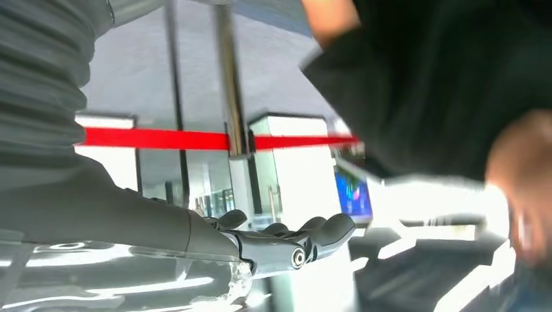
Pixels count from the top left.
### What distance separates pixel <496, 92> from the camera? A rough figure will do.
0.44 meters

